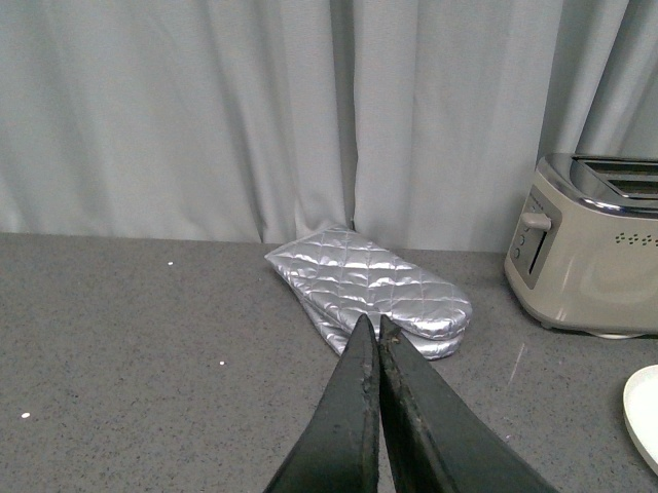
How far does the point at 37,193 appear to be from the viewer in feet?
2.103

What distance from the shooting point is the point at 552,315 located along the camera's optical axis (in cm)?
50.1

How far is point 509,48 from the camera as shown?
1.657 feet

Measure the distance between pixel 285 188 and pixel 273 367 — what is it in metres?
0.288

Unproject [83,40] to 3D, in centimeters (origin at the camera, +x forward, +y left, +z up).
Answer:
(52.0, 31.4, 27.2)

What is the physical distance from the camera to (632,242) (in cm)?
42.9

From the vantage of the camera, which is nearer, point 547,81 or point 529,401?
point 529,401

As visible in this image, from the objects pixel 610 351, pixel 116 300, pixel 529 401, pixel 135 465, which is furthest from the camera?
pixel 116 300

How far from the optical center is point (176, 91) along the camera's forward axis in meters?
0.550

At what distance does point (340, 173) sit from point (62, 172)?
42.5cm

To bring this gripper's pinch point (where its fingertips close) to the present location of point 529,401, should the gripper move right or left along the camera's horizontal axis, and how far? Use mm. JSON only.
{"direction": "right", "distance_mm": 202}

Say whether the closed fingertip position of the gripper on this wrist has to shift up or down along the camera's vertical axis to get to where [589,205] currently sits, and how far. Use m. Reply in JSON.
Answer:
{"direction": "up", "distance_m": 0.068}

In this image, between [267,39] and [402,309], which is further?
[267,39]

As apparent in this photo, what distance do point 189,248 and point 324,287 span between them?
26.4 centimetres

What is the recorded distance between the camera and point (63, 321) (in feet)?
1.663

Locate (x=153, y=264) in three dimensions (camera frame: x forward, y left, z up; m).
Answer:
(0.622, 0.266, -0.018)

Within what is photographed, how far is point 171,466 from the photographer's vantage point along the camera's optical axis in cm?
35.8

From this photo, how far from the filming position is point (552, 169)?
0.489 m

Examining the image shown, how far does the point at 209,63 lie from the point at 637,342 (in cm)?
65.2

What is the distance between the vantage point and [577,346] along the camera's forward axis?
0.502m

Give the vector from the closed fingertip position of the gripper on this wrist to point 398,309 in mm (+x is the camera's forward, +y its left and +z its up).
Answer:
(386, -72, -49)

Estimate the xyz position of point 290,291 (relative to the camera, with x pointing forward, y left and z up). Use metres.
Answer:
(0.577, 0.054, -0.054)

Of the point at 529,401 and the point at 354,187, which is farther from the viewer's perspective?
the point at 354,187

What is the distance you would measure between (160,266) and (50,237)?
0.221 metres

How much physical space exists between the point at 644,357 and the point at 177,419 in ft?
1.760

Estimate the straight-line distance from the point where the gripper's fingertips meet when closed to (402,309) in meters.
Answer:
0.393

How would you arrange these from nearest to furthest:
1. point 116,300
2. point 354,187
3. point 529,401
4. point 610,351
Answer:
point 529,401
point 610,351
point 116,300
point 354,187
